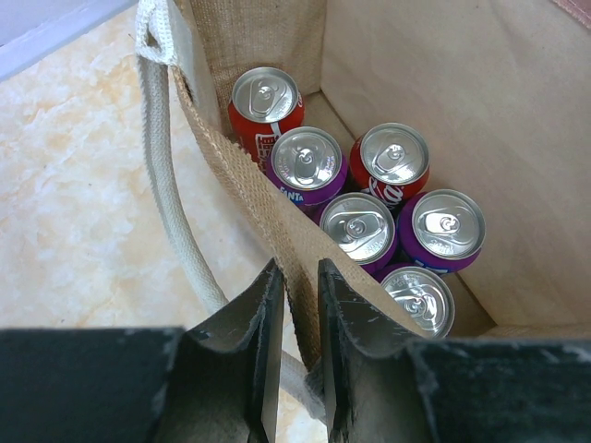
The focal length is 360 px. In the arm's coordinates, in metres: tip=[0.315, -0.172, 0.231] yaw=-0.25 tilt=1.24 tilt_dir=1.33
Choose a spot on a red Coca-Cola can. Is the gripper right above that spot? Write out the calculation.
Red Coca-Cola can: pixel (265, 108)
Where the gripper would land: (302, 268)
Gap right in the image ≈ -0.034 m
Gap up in the image ≈ 0.153 m
Image right, in the arm's axes = (cos(yaw), sin(yaw)) = (cos(-0.25), sin(-0.25)) = (0.969, -0.247)
Image up, in the arm's axes = (-sin(yaw), cos(yaw)) = (0.247, 0.969)
Move = gap right * image right + gap up * image up = -0.034 * (0.969, -0.247) + 0.153 * (0.247, 0.969) = (0.005, 0.157) m
New position = tip + move = (0.315, -0.172) + (0.005, 0.157) = (0.320, -0.015) m
Distance to move = sqrt(0.005^2 + 0.157^2) = 0.157 m
Lined up (within 0.02 m)? 0.157 >= 0.02, so no
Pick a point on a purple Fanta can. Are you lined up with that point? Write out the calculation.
Purple Fanta can: pixel (355, 219)
Where the gripper would land: (302, 268)
Gap right in the image ≈ 0.034 m
Gap up in the image ≈ 0.059 m
Image right, in the arm's axes = (cos(yaw), sin(yaw)) = (cos(-0.25), sin(-0.25)) = (0.969, -0.247)
Image up, in the arm's axes = (-sin(yaw), cos(yaw)) = (0.247, 0.969)
Move = gap right * image right + gap up * image up = 0.034 * (0.969, -0.247) + 0.059 * (0.247, 0.969) = (0.048, 0.049) m
New position = tip + move = (0.315, -0.172) + (0.048, 0.049) = (0.363, -0.123) m
Distance to move = sqrt(0.048^2 + 0.049^2) = 0.069 m
Lined up (within 0.02 m)? 0.069 >= 0.02, so no
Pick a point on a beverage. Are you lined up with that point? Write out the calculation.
Beverage: pixel (307, 163)
Where the gripper would land: (302, 268)
Gap right in the image ≈ -0.001 m
Gap up in the image ≈ 0.104 m
Image right, in the arm's axes = (cos(yaw), sin(yaw)) = (cos(-0.25), sin(-0.25)) = (0.969, -0.247)
Image up, in the arm's axes = (-sin(yaw), cos(yaw)) = (0.247, 0.969)
Move = gap right * image right + gap up * image up = -0.001 * (0.969, -0.247) + 0.104 * (0.247, 0.969) = (0.025, 0.101) m
New position = tip + move = (0.315, -0.172) + (0.025, 0.101) = (0.340, -0.071) m
Distance to move = sqrt(0.025^2 + 0.101^2) = 0.104 m
Lined up (within 0.02 m)? 0.104 >= 0.02, so no
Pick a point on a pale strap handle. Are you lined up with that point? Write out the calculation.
Pale strap handle: pixel (161, 27)
Where the gripper would land: (302, 268)
Gap right in the image ≈ -0.050 m
Gap up in the image ≈ 0.080 m
Image right, in the arm's axes = (cos(yaw), sin(yaw)) = (cos(-0.25), sin(-0.25)) = (0.969, -0.247)
Image up, in the arm's axes = (-sin(yaw), cos(yaw)) = (0.247, 0.969)
Move = gap right * image right + gap up * image up = -0.050 * (0.969, -0.247) + 0.080 * (0.247, 0.969) = (-0.029, 0.090) m
New position = tip + move = (0.315, -0.172) + (-0.029, 0.090) = (0.286, -0.082) m
Distance to move = sqrt((-0.029)^2 + 0.090^2) = 0.095 m
Lined up (within 0.02 m)? 0.095 >= 0.02, so no
